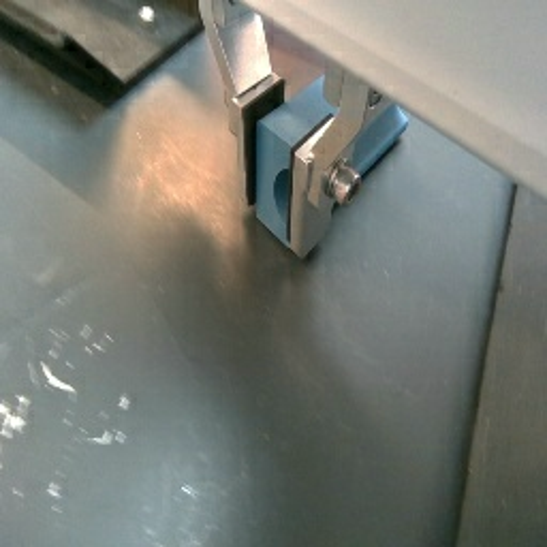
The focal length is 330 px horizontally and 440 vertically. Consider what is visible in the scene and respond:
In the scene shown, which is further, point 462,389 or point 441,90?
point 462,389

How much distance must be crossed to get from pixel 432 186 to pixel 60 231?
183mm

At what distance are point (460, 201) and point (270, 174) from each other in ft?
0.34

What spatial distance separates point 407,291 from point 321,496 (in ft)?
0.25

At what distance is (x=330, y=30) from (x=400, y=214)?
0.347ft

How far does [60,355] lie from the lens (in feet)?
0.40

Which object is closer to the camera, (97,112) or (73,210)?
(73,210)

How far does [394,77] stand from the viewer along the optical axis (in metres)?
0.07

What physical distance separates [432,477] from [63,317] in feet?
0.46

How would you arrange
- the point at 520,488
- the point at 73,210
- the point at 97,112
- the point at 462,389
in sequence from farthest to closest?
the point at 97,112 → the point at 73,210 → the point at 462,389 → the point at 520,488

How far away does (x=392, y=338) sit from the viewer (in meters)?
0.13

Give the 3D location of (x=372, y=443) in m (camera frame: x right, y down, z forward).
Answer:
(0.037, 0.044, 0.115)

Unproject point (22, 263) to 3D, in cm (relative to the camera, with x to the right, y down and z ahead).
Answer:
(-10.1, -0.3, 13.6)

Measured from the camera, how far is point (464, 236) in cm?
16.3

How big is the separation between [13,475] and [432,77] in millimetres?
140

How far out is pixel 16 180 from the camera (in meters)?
0.16

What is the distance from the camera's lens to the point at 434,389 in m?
0.13

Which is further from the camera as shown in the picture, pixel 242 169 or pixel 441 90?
pixel 242 169

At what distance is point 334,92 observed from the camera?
0.351ft

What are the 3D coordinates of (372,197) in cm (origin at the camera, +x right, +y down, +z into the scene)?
(5.4, -2.9, 17.0)

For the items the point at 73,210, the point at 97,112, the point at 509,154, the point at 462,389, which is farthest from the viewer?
the point at 97,112

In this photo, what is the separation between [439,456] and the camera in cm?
11.5

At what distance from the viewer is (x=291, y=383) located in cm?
12.3
